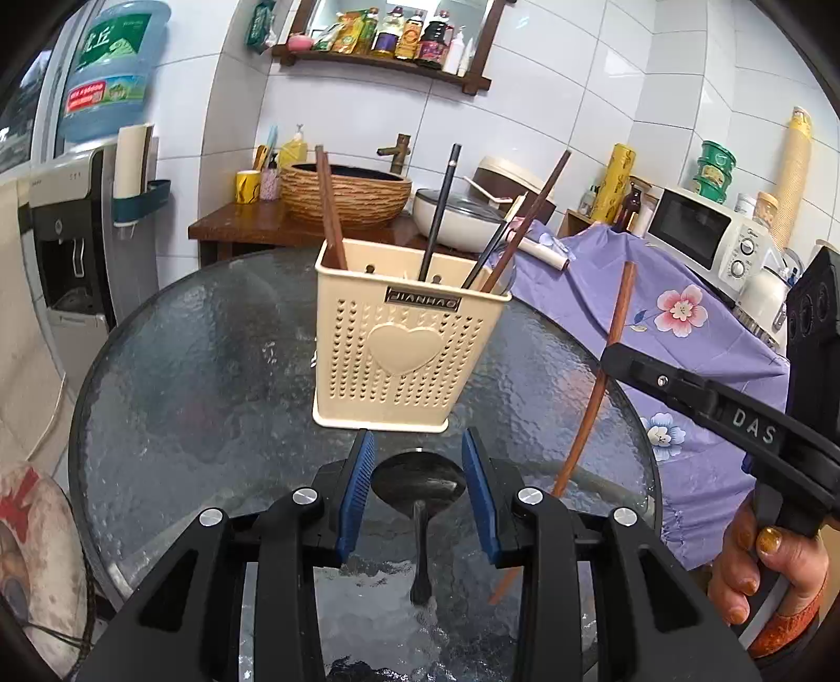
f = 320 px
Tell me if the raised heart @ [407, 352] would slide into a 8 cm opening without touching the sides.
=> Yep
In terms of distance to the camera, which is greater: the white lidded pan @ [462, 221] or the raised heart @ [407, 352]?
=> The white lidded pan
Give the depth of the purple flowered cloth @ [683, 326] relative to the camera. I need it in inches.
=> 24.5 in
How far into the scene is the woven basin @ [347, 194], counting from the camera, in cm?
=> 69.9 cm
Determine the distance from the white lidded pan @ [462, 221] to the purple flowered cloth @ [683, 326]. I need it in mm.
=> 641 mm
